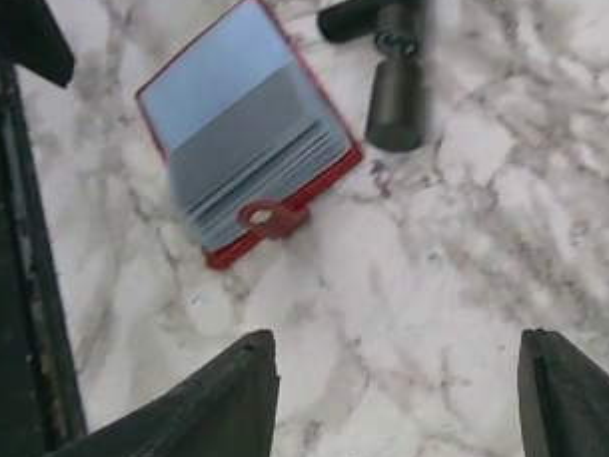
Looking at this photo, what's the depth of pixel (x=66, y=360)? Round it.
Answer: 48 centimetres
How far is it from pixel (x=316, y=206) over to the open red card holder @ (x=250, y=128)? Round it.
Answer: 6 centimetres
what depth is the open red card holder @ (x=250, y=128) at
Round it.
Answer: 44 centimetres
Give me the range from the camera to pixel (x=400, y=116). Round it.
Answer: 38 centimetres
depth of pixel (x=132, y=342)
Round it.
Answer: 45 centimetres
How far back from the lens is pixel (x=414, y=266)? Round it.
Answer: 37 centimetres
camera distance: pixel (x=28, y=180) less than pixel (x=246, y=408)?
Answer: No
